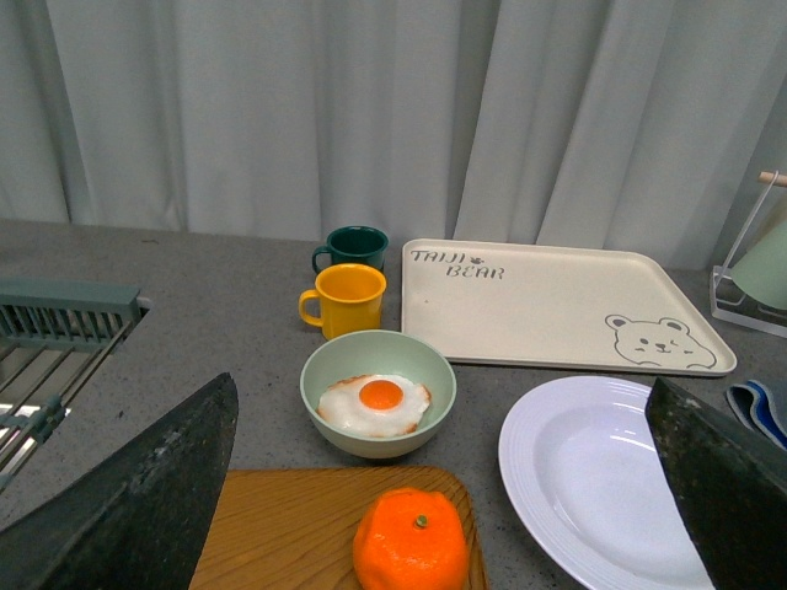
### Left or right: where is the plate at (581, 466) relative to the jaws?
Easy: right.

### How far forward must the end effector still travel before its fingertips draw even with the plate at (581, 466)?
Roughly 21.4 cm ahead of the tips.

### how much sideways and how much vertical for the gripper to target the orange at (408, 543)
0.0 cm left and 20.1 cm down should do it.

